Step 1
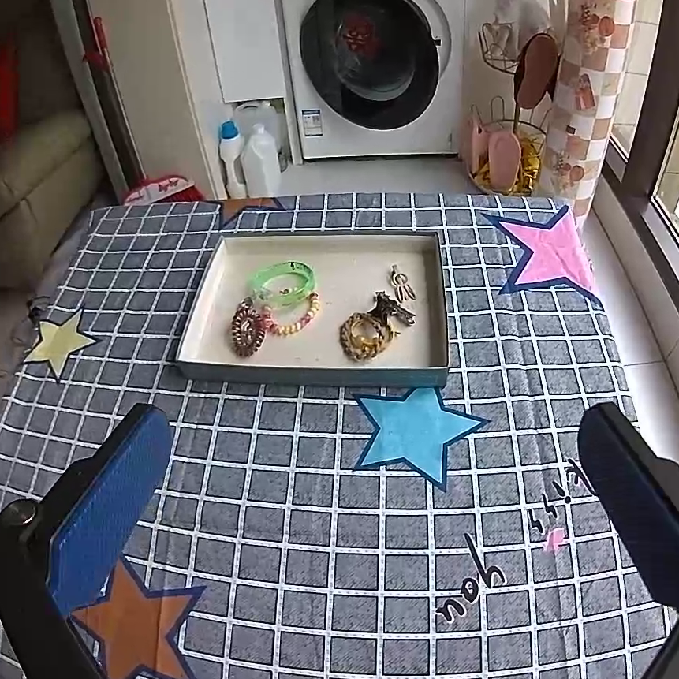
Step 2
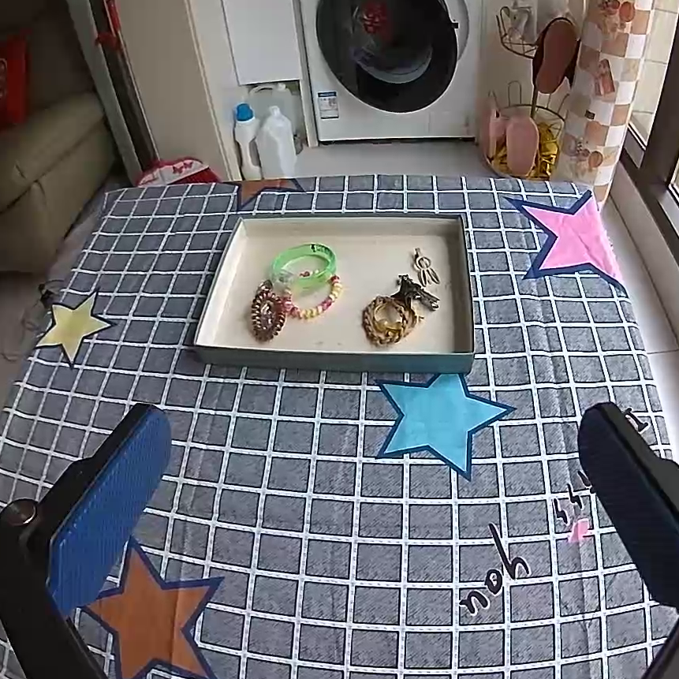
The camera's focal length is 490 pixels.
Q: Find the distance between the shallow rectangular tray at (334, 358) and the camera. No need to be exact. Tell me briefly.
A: Looks like 47 cm.
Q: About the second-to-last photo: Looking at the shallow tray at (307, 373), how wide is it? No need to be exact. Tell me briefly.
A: 30 cm
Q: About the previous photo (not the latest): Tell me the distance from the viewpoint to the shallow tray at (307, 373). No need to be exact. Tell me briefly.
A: Depth: 48 cm.
